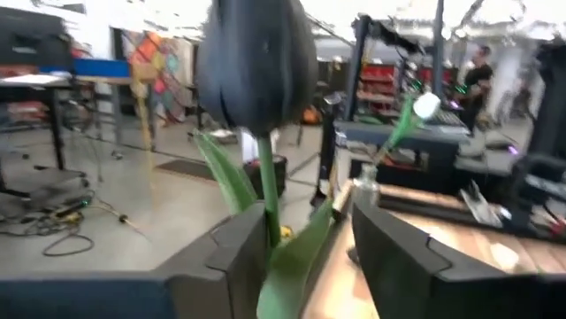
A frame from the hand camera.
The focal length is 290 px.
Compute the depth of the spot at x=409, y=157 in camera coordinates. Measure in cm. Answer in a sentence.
The photo places the spot at x=409, y=157 at a depth of 110.4 centimeters.

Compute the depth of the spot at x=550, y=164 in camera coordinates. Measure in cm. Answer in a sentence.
The photo places the spot at x=550, y=164 at a depth of 52.5 centimeters.

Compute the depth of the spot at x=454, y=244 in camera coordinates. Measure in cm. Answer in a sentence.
The photo places the spot at x=454, y=244 at a depth of 58.2 centimeters.

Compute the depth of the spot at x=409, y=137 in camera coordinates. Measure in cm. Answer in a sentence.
The photo places the spot at x=409, y=137 at a depth of 97.8 centimeters.

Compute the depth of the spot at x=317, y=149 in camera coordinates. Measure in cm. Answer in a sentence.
The photo places the spot at x=317, y=149 at a depth of 452.3 centimeters.

